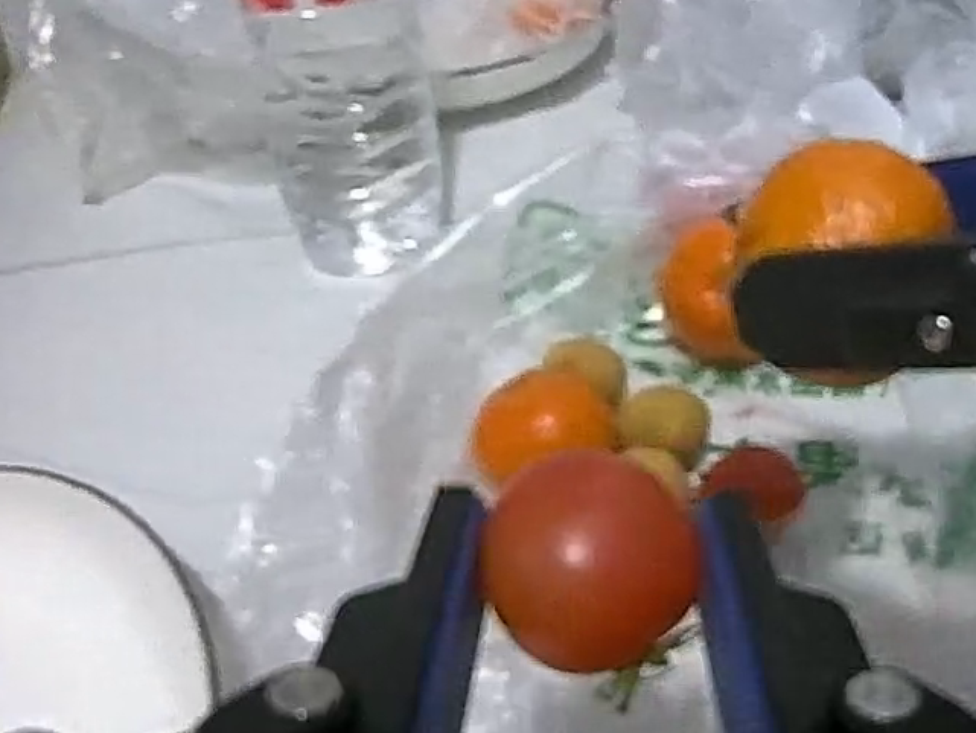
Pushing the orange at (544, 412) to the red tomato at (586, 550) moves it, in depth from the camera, closer
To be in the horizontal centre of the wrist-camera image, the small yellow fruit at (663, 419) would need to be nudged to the left.
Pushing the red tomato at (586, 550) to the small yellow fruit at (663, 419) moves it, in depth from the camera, farther
